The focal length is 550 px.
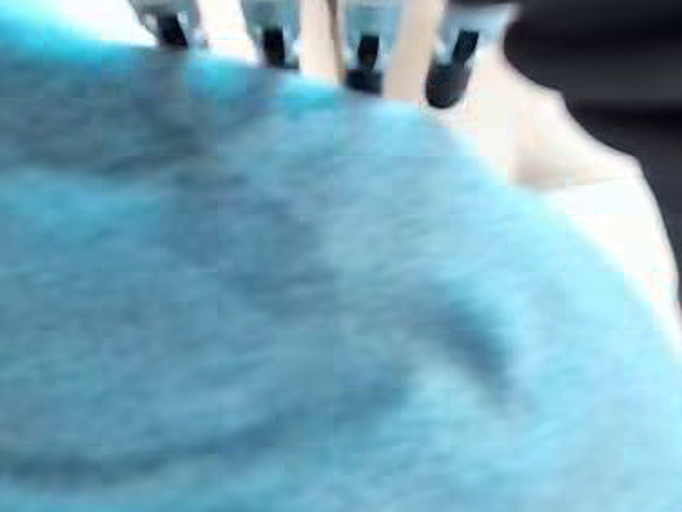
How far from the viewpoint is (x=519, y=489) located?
8.8 cm

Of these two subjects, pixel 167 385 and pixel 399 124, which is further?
pixel 399 124

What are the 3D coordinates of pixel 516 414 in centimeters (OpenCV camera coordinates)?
(2.9, 2.6, 9.3)

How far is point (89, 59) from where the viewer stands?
110 millimetres

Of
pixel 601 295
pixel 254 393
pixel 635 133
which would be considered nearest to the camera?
pixel 635 133

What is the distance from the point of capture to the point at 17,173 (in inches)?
4.10

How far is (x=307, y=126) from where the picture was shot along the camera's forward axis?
0.344 feet

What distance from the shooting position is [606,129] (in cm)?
6.5

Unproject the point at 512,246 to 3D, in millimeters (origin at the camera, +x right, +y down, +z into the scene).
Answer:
(33, -2, 105)

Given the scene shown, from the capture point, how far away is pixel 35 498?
82mm

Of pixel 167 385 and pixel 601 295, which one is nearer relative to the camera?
pixel 167 385

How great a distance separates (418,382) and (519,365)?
20 millimetres

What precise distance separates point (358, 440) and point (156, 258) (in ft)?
0.144

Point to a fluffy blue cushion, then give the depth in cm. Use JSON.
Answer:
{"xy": [300, 369], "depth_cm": 8.5}

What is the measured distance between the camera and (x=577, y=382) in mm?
99

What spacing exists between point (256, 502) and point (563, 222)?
8.3cm

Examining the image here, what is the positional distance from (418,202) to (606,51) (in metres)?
0.053

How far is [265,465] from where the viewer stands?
79 mm
